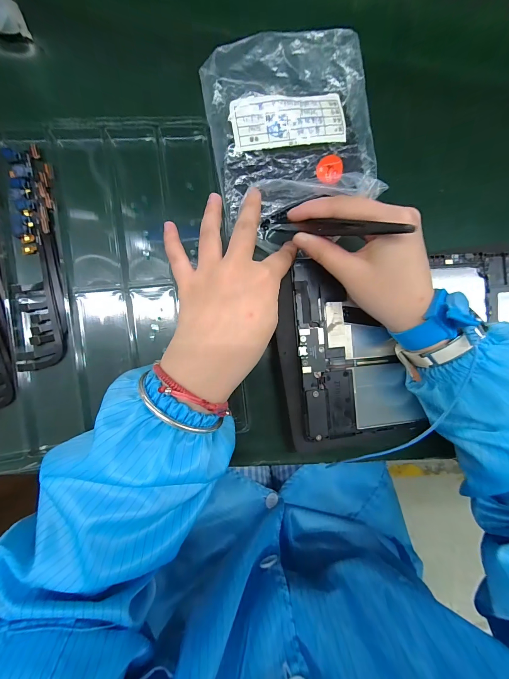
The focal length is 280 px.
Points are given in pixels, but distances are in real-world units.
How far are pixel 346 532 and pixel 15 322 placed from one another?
1.350 feet

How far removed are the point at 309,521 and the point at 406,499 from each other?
91.2cm

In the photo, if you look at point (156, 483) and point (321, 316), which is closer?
point (156, 483)

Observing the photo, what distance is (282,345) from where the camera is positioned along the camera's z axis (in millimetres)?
233

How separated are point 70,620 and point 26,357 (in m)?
0.178

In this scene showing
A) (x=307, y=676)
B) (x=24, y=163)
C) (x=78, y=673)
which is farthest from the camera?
(x=24, y=163)

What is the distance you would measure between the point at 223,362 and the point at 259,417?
101mm

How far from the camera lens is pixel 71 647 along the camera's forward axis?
16.1cm

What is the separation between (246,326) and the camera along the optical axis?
179 millimetres

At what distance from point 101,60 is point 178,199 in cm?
26.1

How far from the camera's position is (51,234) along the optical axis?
221 mm

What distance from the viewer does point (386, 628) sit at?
0.198m

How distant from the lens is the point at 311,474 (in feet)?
1.334

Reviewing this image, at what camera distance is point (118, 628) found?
0.582 feet

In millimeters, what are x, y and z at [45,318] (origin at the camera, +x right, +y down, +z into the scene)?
(-165, -17, 222)

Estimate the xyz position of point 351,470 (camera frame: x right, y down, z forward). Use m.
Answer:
(0.146, 0.197, 0.423)

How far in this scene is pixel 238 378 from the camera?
0.601 ft

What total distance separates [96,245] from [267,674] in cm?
32.5

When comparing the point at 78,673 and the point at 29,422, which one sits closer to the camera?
the point at 78,673

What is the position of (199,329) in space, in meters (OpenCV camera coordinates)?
(-0.034, -0.006, 0.176)

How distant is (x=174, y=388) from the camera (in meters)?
0.162

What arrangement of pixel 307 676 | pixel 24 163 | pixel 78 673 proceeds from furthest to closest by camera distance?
pixel 24 163 → pixel 307 676 → pixel 78 673

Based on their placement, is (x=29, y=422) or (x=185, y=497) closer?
(x=185, y=497)
